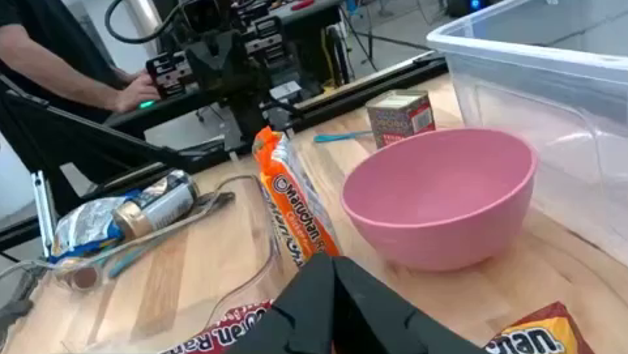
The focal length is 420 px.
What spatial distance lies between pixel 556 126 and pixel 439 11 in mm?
5483

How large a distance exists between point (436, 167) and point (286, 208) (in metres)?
0.163

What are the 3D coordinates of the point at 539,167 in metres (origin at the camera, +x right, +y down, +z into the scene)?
(0.184, -0.007, 0.357)

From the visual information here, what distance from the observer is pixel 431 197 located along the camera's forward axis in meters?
0.402

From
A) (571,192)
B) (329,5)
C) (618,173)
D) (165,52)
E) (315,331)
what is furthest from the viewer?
(329,5)

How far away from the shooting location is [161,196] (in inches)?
22.65

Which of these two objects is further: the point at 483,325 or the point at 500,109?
the point at 500,109

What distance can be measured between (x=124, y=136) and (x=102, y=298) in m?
0.327

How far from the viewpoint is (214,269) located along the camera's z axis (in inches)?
17.77

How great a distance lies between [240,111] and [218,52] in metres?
0.199

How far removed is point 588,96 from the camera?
0.257m

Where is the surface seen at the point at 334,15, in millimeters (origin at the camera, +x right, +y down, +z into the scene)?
(58, -465, 1256)

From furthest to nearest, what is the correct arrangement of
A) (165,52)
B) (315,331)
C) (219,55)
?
(165,52) > (219,55) > (315,331)

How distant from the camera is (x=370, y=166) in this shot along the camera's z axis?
39.9 centimetres

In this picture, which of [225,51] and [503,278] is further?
[225,51]

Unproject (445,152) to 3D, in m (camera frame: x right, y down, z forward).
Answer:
(0.121, -0.022, 0.400)

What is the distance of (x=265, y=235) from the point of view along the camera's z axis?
0.479 meters

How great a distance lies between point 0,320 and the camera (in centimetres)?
49.2

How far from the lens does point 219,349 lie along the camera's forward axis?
206mm

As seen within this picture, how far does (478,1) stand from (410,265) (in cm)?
523.0

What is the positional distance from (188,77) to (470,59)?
0.351 meters

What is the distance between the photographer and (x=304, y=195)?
0.322 metres

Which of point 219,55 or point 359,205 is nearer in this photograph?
point 359,205
